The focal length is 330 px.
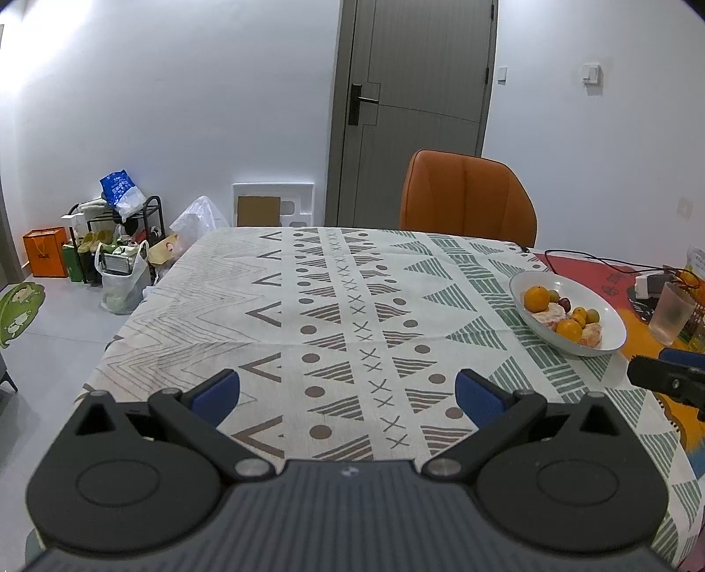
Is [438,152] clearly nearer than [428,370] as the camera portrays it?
No

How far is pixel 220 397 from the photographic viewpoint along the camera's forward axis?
0.372ft

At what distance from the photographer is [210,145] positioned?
157.8 cm

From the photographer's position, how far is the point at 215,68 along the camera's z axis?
1347 millimetres

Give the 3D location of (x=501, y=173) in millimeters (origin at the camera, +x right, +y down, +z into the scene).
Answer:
(487, -387, 920)

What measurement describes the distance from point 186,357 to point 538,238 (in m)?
1.456

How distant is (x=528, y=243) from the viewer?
92.2 cm

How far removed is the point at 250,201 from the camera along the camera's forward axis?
1.726 metres

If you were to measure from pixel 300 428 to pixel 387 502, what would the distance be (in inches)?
9.07

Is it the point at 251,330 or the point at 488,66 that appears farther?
the point at 488,66

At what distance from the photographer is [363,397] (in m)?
0.300

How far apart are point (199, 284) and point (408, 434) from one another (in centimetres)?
34.9

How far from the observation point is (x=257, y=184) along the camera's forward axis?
170.4 centimetres

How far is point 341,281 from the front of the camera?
47.1cm

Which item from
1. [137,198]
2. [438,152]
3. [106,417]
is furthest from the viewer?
[137,198]

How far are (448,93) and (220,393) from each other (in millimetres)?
1954

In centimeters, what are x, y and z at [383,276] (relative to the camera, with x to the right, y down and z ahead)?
(5.1, -2.6, 49.2)
